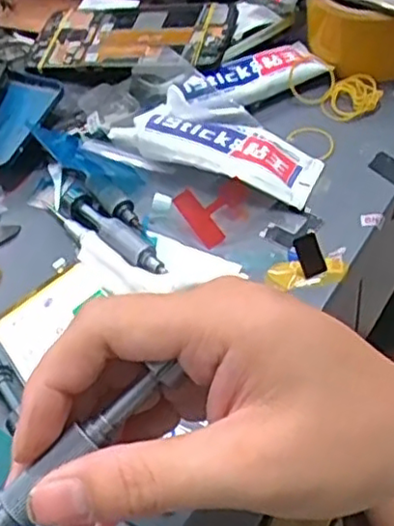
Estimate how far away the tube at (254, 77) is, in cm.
46.0
